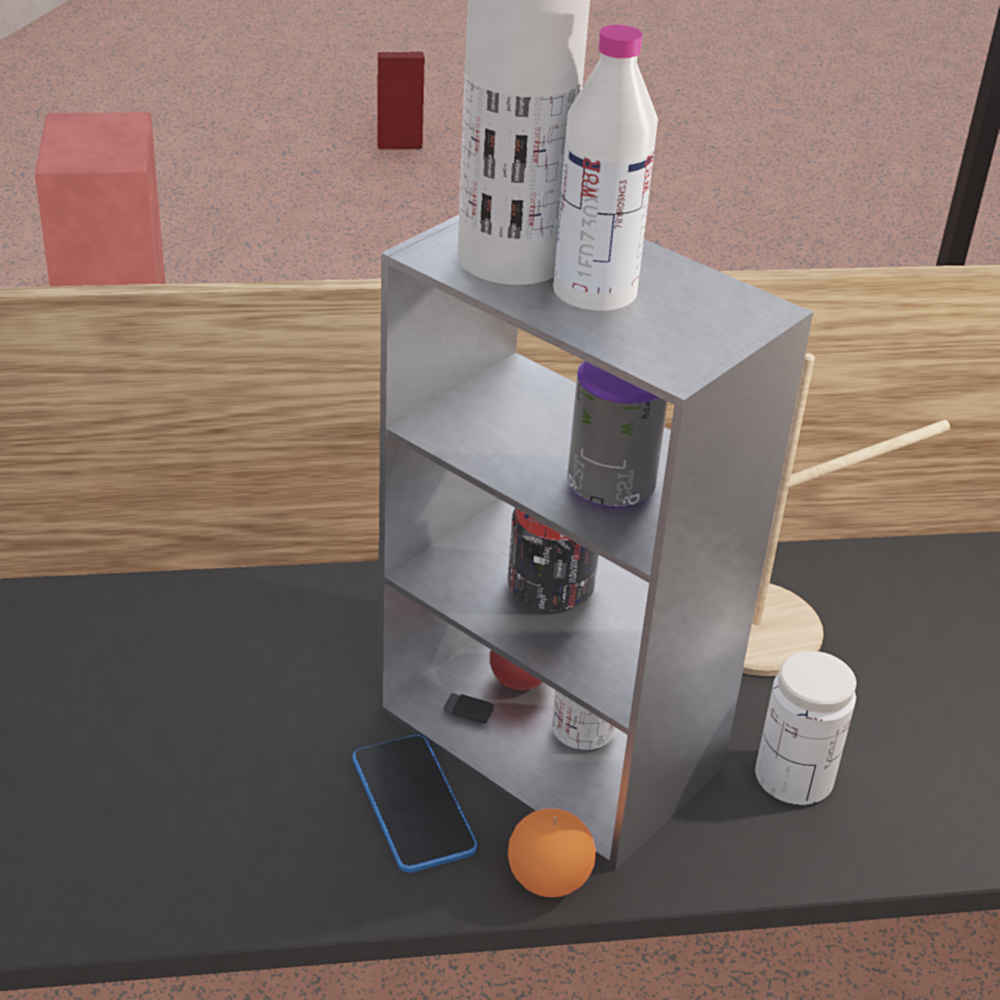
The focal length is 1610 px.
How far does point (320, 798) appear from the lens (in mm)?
1499

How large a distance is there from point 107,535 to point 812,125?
330.8 cm

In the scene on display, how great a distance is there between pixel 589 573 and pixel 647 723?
6.24 inches

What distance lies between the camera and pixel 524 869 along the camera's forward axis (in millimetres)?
1389

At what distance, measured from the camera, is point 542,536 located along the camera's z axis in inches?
55.49

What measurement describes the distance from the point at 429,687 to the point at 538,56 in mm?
692

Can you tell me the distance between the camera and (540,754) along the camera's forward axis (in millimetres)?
1548

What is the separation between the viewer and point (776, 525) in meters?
1.622

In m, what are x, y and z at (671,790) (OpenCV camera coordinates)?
(0.156, 0.265, 1.472)

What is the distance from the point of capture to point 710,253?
4.050m

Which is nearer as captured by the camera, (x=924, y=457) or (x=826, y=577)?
(x=826, y=577)

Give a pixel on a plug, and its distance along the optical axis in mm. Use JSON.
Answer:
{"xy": [469, 707], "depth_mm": 1580}

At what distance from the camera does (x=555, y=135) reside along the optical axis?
1.191 metres

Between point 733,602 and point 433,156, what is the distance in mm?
3213

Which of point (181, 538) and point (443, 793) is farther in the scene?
point (181, 538)

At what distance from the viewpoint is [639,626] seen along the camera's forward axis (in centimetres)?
145.0

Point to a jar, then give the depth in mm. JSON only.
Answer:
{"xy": [806, 727], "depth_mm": 1457}

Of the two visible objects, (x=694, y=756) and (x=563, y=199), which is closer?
(x=563, y=199)

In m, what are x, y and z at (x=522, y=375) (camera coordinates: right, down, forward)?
(0.020, -0.113, 1.462)
